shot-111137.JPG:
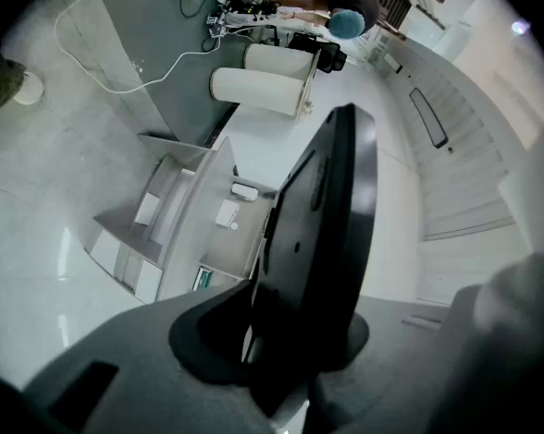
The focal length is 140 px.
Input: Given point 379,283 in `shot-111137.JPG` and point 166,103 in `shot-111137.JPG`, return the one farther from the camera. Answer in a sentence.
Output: Point 379,283 in `shot-111137.JPG` sits farther back.
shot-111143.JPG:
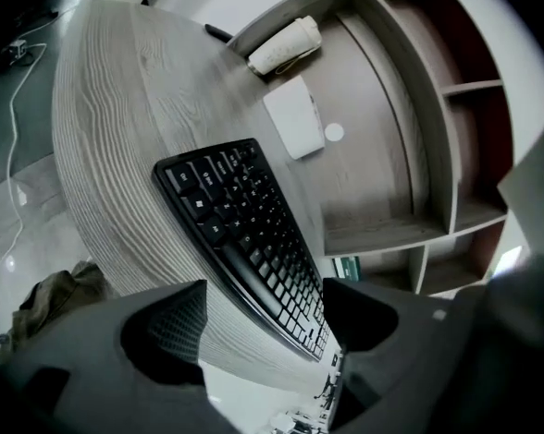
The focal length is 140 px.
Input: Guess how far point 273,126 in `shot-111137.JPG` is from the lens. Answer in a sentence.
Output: The depth is 47.2 inches.
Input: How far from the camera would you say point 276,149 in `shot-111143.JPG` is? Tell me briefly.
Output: Roughly 10.4 inches.
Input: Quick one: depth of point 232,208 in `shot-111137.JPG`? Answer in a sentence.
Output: Point 232,208 in `shot-111137.JPG` sits about 35.3 inches away.
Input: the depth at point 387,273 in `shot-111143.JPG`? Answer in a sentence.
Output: The depth is 17.3 inches.
